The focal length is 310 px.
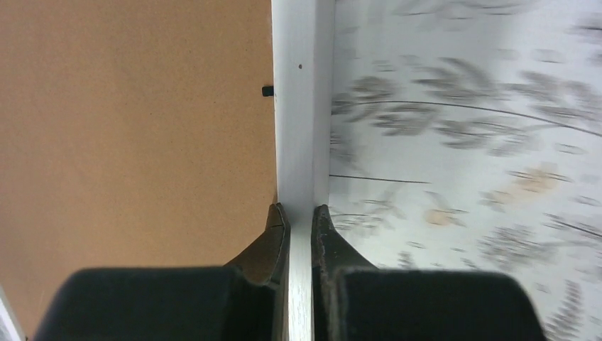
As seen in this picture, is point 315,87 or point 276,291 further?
point 315,87

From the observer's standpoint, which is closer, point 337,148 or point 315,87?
point 315,87

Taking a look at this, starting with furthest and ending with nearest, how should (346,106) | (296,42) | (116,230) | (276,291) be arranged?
(116,230) > (346,106) > (296,42) > (276,291)

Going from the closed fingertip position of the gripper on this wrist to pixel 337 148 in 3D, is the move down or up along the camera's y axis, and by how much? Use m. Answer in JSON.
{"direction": "up", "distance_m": 0.031}

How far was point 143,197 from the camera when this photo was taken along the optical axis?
0.182 metres

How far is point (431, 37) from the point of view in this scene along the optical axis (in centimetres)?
12.1

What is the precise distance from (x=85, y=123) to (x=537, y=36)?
225 mm

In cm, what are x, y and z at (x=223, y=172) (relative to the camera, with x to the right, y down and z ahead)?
(-4.2, -0.1, 16.2)

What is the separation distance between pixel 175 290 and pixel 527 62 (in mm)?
138

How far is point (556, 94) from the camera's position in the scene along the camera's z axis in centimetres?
11.4

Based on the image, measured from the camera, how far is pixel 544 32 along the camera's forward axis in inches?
4.28

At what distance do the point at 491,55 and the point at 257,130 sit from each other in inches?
4.06

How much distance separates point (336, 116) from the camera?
0.478ft

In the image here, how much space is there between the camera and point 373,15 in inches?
4.93

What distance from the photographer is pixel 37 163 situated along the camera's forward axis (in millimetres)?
203

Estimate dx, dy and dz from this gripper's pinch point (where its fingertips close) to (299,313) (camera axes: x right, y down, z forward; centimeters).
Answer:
(-0.1, 5.5, 1.0)

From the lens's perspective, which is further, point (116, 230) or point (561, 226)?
point (116, 230)

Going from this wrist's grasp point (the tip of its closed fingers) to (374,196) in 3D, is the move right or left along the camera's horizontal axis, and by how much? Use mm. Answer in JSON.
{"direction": "right", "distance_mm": 36}

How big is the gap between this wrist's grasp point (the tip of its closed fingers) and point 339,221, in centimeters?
2.7

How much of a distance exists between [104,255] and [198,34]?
0.162 meters

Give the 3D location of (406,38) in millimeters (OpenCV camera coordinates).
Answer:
(42, -55, 124)

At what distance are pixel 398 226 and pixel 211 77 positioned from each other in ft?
0.387

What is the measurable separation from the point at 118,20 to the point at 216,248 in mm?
131

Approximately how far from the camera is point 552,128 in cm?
11.8

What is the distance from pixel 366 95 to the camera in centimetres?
13.8

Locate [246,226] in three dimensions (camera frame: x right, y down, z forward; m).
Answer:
(-0.032, 0.029, 0.170)

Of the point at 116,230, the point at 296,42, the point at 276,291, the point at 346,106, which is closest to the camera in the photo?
the point at 276,291
